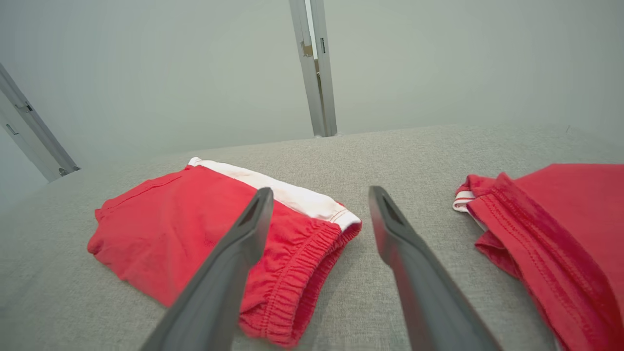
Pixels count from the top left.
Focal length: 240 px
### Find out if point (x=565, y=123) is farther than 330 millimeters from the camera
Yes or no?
Yes.

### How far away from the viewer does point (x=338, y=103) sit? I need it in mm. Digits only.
687

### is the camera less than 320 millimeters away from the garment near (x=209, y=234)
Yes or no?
Yes.

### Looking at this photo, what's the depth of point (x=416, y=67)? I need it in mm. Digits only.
601

